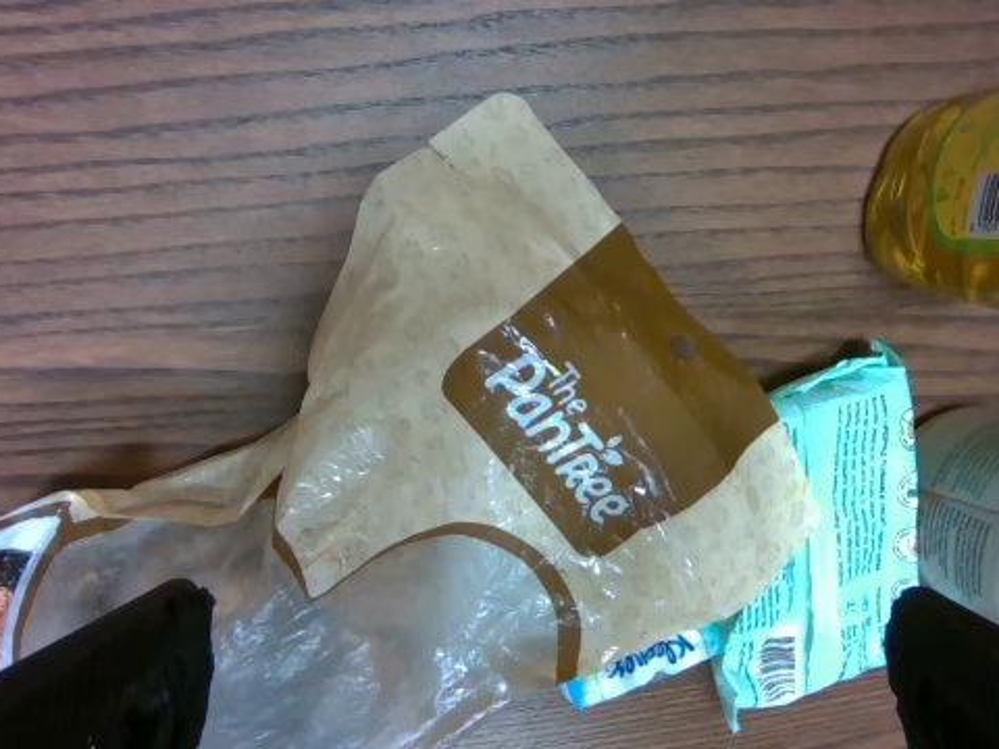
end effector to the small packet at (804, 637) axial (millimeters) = 89
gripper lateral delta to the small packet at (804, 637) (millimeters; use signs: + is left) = -76
